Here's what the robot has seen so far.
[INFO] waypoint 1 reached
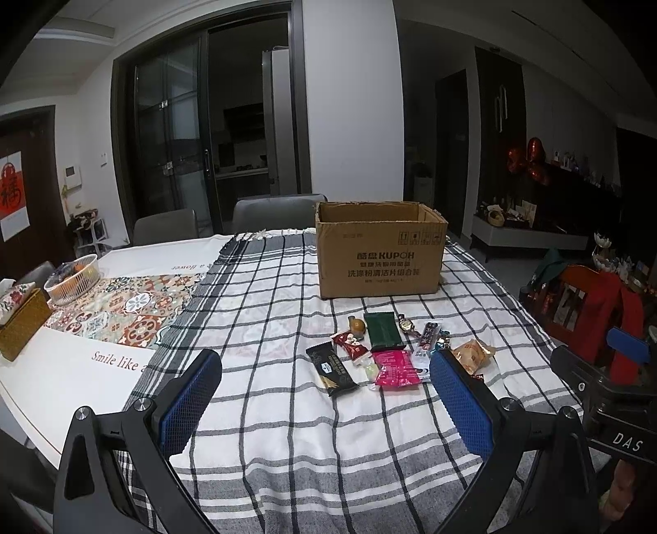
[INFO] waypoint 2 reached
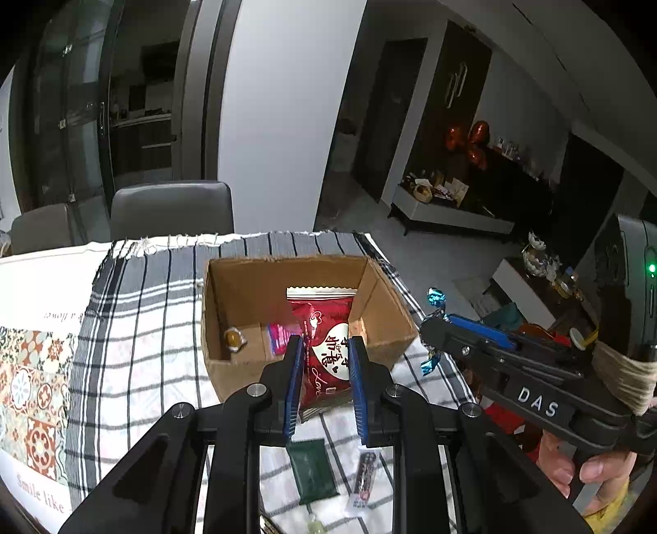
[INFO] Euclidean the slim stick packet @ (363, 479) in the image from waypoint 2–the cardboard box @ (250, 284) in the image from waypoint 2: 31 cm
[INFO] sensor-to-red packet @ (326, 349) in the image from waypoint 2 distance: 11 cm
